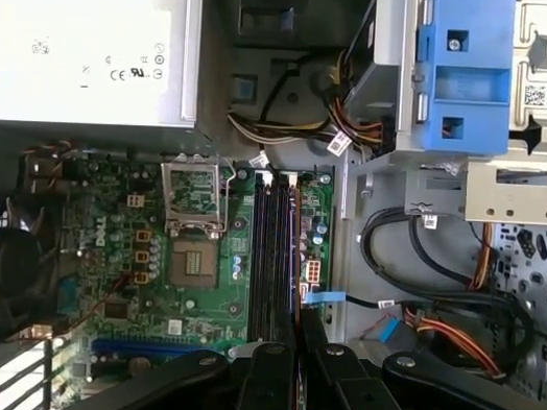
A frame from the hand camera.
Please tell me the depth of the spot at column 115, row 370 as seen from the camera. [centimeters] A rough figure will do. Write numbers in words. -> thirty-six centimetres
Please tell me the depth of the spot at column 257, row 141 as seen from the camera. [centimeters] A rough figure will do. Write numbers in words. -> thirty-five centimetres
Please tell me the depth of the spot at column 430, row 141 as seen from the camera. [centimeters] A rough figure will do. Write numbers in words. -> twenty centimetres
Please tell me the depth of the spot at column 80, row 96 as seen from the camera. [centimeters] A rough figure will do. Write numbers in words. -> twenty-two centimetres
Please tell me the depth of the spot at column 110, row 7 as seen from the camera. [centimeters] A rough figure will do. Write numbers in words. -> twenty-two centimetres
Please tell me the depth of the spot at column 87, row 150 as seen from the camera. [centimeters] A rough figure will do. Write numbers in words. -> thirty-seven centimetres
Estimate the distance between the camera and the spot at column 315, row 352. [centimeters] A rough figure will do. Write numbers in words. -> twelve centimetres
